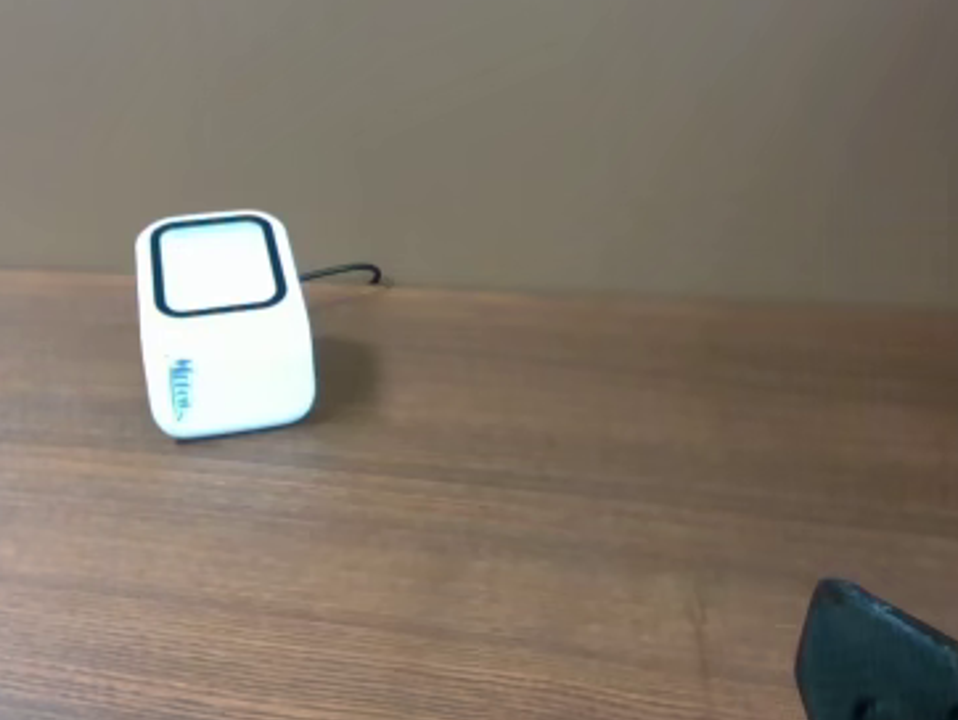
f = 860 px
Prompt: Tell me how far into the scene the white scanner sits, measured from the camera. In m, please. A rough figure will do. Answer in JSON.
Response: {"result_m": 0.46}

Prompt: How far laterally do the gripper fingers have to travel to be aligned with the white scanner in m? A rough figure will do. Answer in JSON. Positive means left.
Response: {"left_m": 0.09}

